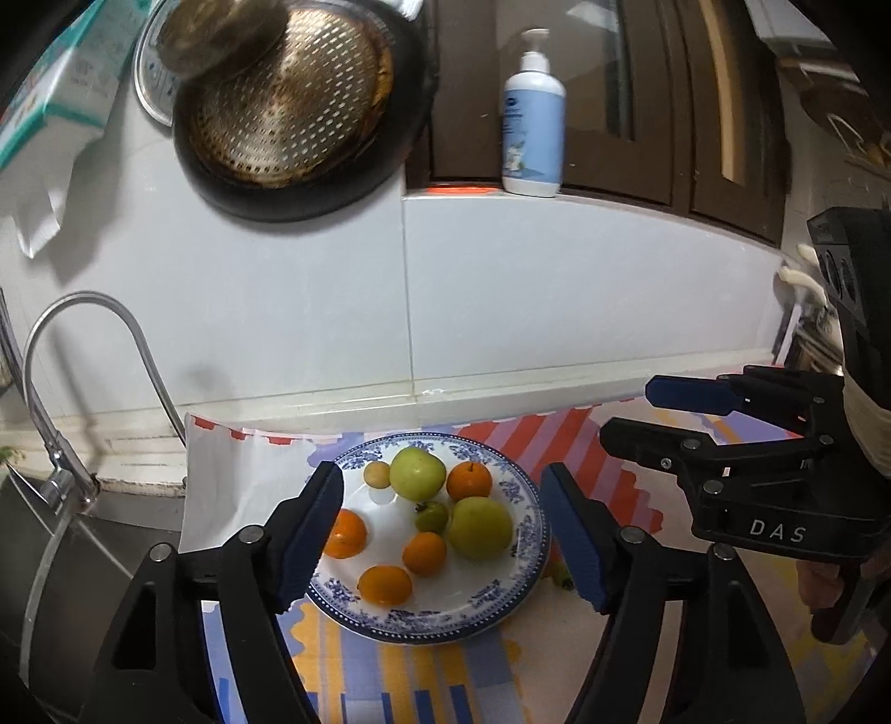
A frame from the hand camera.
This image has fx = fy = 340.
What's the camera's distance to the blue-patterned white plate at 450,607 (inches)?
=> Depth: 8.0 in.
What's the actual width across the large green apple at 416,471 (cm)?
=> I'd estimate 4.7 cm.
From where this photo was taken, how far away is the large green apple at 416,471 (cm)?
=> Around 27.7 cm.
